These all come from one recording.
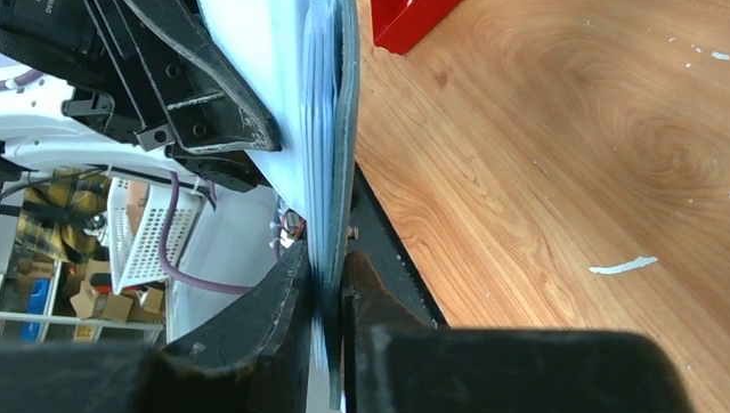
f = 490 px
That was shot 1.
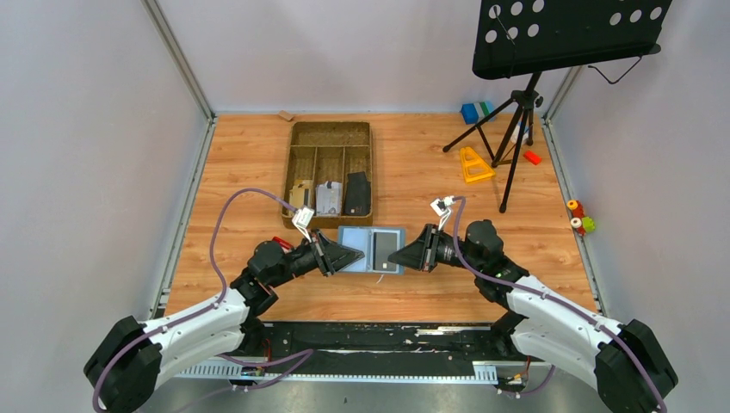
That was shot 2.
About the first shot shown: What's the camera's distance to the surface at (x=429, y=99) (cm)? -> 40.4 cm or so.
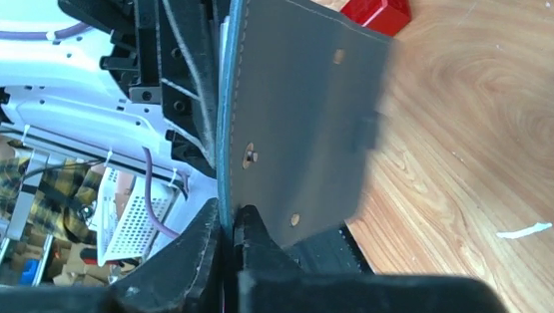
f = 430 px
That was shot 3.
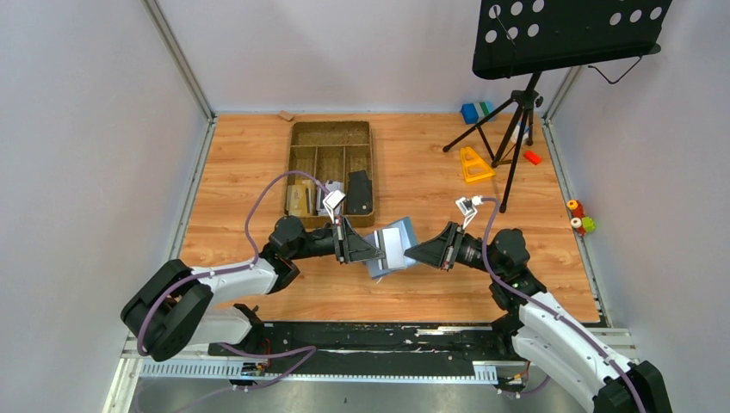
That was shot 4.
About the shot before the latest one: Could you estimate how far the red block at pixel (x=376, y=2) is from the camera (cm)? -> Somewhere near 45.5 cm.
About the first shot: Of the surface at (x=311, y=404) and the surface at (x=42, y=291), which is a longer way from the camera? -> Probably the surface at (x=42, y=291).
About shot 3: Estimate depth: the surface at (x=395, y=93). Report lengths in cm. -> 42.0 cm from the camera.
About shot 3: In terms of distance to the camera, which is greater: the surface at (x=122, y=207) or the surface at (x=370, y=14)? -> The surface at (x=122, y=207) is the more distant one.
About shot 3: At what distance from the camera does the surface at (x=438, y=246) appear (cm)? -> Roughly 32.1 cm from the viewpoint.
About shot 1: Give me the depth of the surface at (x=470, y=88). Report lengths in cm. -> Depth: 36.4 cm.
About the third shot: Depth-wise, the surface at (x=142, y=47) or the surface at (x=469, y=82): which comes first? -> That would be the surface at (x=142, y=47).
